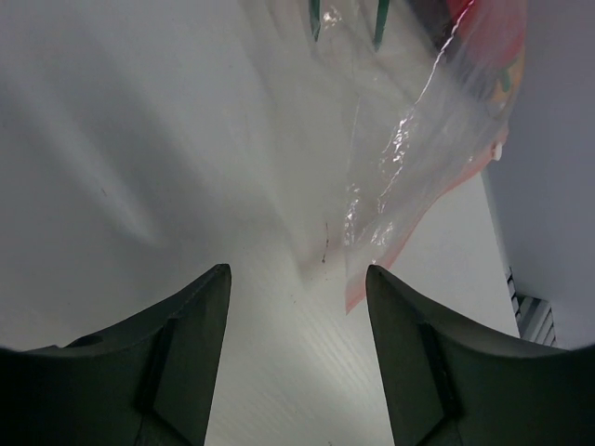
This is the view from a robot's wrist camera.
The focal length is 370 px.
viewer distance to the surface at x=479, y=134: 0.283 metres
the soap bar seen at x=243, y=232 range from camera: no soap bar in this image
pixel of the bag: x=409, y=139
the surface at x=324, y=237 distance to camera: 0.202 metres
